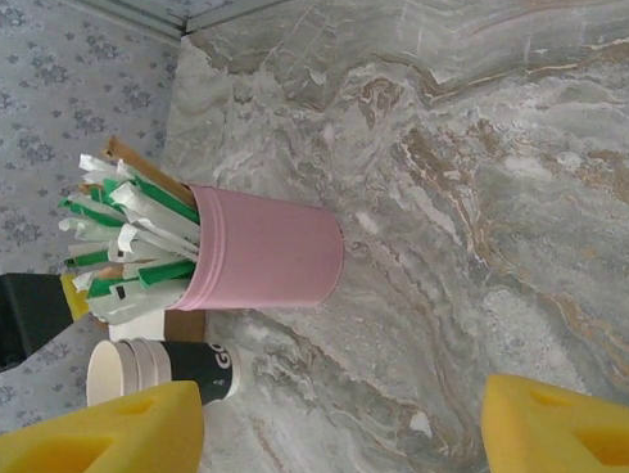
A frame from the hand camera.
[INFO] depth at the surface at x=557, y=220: 34 cm
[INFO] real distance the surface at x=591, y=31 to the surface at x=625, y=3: 3 cm
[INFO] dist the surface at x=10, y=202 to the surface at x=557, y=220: 70 cm
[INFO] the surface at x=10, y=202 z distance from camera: 71 cm
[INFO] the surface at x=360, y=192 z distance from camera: 48 cm
